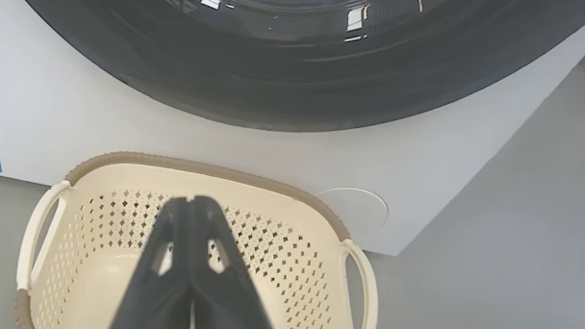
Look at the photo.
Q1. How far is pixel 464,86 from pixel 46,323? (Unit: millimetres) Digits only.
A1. 418

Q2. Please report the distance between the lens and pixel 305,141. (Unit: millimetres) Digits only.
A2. 498

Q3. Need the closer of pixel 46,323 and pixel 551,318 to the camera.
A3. pixel 46,323

